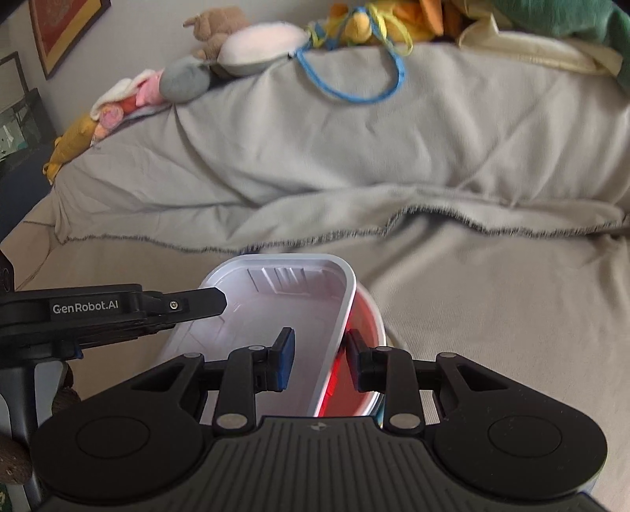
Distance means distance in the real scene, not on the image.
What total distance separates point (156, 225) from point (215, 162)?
10.58 inches

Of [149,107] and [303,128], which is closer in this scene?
[303,128]

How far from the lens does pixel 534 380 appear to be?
8.72 inches

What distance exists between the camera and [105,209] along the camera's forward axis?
2.773 ft

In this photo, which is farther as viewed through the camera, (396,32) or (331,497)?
(396,32)

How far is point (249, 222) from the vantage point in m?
0.533

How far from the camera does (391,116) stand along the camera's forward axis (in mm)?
413

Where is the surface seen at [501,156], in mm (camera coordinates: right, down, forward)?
(289, -177, 382)

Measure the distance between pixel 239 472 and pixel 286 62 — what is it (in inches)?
21.87

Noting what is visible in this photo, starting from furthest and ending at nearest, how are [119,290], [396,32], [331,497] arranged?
[396,32]
[119,290]
[331,497]

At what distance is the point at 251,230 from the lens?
533 mm

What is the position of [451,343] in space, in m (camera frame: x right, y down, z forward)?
(0.139, 0.081, 0.282)

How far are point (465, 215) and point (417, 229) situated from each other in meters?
0.076

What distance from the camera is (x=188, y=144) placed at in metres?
0.570

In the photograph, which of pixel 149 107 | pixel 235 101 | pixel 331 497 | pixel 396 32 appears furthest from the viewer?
pixel 149 107

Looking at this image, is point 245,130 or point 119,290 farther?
point 245,130

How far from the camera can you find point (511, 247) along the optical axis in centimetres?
35.2

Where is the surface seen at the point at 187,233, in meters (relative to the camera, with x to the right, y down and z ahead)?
(-0.293, -0.074, 0.601)

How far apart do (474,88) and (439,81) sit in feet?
0.183

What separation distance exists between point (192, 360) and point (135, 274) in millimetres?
575

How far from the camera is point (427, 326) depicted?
0.306 meters

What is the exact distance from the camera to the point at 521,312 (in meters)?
0.280

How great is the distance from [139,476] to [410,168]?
50.4cm
